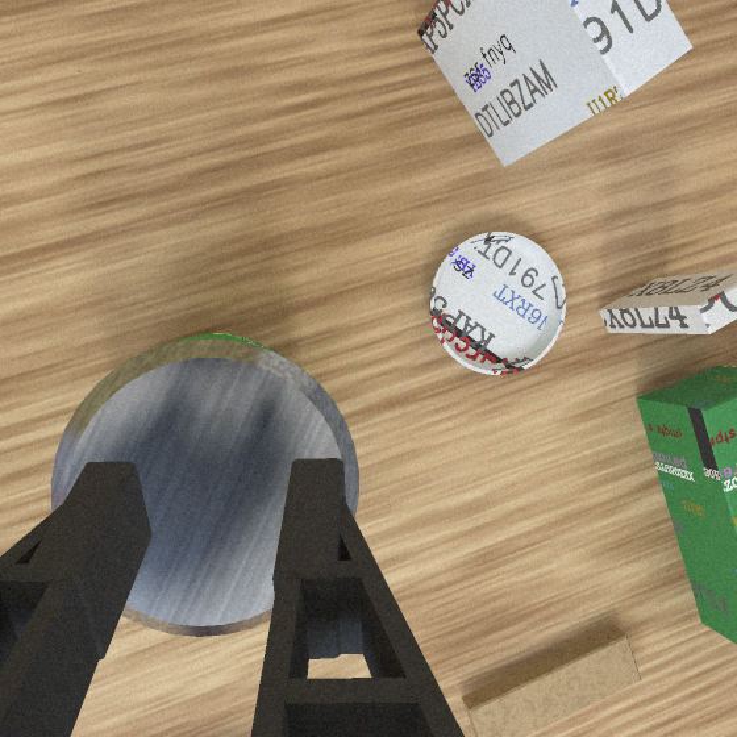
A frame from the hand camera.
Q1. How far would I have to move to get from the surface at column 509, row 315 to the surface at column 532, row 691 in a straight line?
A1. about 15.3 centimeters

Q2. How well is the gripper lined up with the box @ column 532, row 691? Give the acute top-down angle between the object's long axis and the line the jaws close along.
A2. about 19 deg

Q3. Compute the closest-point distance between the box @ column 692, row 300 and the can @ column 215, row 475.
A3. about 12.8 centimeters

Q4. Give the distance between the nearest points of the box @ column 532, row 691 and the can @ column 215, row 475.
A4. about 11.9 centimeters

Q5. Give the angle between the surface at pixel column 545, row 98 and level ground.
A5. about 90 deg

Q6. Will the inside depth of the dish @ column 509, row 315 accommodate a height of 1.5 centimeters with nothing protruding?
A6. no

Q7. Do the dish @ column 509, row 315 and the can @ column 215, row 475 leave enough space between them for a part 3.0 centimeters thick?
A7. yes

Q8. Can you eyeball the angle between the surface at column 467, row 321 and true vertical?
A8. about 90 deg

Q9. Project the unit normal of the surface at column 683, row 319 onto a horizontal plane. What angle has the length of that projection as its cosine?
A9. about 0 deg

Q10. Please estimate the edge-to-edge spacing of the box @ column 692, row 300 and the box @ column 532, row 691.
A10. about 12.6 centimeters

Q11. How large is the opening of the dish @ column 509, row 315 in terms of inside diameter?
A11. about 5.3 centimeters

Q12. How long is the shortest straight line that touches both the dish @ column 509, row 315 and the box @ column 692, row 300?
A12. about 1.9 centimeters

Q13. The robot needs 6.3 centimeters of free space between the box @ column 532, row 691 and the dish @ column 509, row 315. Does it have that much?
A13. yes

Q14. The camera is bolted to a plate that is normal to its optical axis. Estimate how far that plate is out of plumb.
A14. about 79 deg

